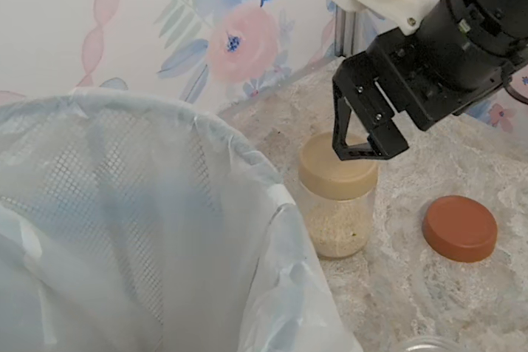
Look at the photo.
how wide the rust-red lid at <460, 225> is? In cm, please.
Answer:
8 centimetres
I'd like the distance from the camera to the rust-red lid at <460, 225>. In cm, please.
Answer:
56 centimetres
